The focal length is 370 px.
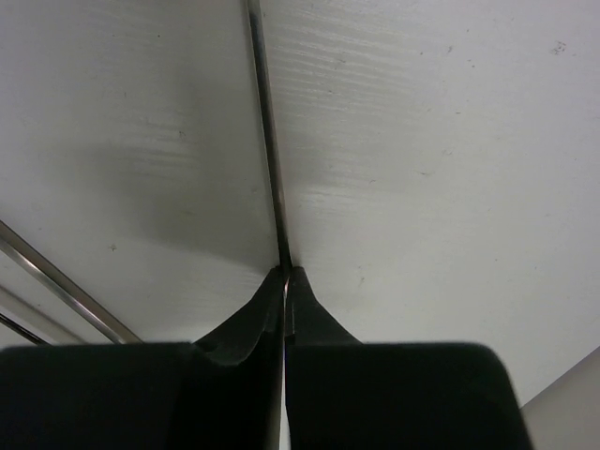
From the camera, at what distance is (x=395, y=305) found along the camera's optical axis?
0.179 m

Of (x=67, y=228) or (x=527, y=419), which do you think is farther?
(x=527, y=419)

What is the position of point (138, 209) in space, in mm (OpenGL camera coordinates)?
(-55, 6, -124)

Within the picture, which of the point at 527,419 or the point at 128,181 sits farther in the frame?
the point at 527,419

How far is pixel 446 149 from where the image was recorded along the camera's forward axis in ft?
0.410

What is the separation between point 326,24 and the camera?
0.095 metres

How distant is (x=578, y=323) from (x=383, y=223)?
0.532ft

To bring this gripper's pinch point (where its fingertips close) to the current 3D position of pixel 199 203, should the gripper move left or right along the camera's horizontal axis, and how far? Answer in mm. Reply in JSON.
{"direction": "left", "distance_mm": 30}

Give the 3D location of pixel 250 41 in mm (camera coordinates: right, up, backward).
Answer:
(-13, 48, -96)

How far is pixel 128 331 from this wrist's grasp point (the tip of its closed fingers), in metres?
0.079

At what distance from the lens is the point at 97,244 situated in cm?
13.1

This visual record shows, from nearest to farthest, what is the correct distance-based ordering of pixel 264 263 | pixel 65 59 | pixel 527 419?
pixel 65 59
pixel 264 263
pixel 527 419

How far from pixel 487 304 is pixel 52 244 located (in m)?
0.196

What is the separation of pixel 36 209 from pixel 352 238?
11.0 centimetres

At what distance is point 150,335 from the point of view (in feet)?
0.554

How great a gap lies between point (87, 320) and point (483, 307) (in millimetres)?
188

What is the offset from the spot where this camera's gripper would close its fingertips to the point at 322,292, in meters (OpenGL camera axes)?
(0.015, -0.009, -0.016)

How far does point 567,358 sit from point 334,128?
24.3 centimetres

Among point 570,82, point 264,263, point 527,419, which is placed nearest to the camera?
point 570,82

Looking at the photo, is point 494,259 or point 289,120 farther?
point 494,259

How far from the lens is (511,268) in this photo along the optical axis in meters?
0.173

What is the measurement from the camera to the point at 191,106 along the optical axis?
0.343 feet

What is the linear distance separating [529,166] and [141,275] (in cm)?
15.2

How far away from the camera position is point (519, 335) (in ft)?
0.704

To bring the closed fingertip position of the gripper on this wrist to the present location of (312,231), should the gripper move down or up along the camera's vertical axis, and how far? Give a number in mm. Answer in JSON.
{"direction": "up", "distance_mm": 18}

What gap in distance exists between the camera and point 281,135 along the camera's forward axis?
114 mm

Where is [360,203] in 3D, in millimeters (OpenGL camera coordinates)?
(21, 9, -135)
